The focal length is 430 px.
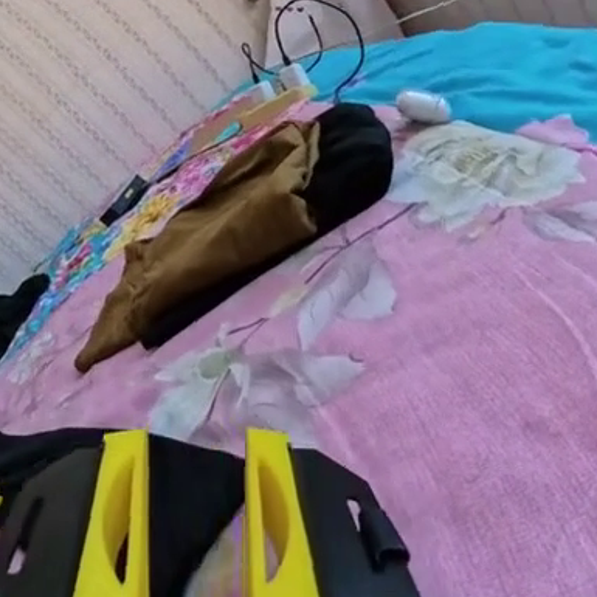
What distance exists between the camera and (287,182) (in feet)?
1.081

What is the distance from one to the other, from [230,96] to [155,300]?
4.668 ft

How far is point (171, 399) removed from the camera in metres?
0.272

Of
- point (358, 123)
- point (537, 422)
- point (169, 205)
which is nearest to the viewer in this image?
point (537, 422)

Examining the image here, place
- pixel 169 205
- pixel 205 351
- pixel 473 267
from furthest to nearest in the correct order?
pixel 169 205 → pixel 205 351 → pixel 473 267

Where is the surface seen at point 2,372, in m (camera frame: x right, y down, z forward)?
(-0.552, 0.112, 0.685)

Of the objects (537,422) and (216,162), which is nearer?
(537,422)

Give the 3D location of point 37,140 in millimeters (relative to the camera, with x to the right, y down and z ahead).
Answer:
(-973, -695, 1523)

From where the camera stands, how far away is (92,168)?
1634mm

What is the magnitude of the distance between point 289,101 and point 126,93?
3.520ft

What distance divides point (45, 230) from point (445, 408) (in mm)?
1907

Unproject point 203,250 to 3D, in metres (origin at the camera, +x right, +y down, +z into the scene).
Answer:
(-0.075, -0.040, 0.351)

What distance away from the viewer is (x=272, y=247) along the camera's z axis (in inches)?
13.01

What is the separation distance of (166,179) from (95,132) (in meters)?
0.833

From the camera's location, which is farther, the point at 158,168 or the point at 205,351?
the point at 158,168

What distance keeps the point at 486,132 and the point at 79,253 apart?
1037mm

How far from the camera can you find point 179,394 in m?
0.271

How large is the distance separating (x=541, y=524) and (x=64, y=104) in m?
1.878

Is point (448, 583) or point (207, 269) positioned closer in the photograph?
point (448, 583)

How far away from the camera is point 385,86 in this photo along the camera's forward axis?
1.858ft

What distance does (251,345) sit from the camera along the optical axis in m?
0.267

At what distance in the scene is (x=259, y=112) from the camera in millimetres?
842

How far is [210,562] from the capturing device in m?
0.152
